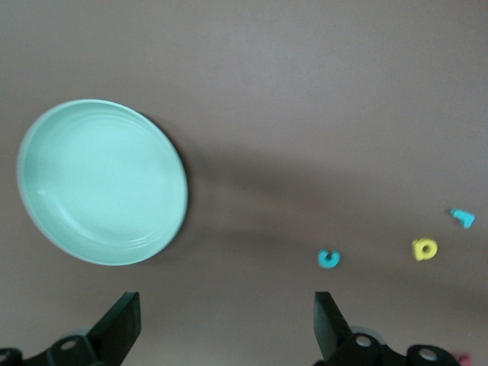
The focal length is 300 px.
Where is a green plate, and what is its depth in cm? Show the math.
Pixel: (102, 182)
Endpoints: (17, 182), (187, 182)
Apparent size = 187 - 17 = 170 px
Physical size: about 20.1 cm
Depth = focal length * physical size / apparent size = 300 * 20.1 / 170 = 35.5 cm
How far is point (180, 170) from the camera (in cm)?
33.0
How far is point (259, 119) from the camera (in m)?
0.34
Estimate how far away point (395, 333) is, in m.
0.39
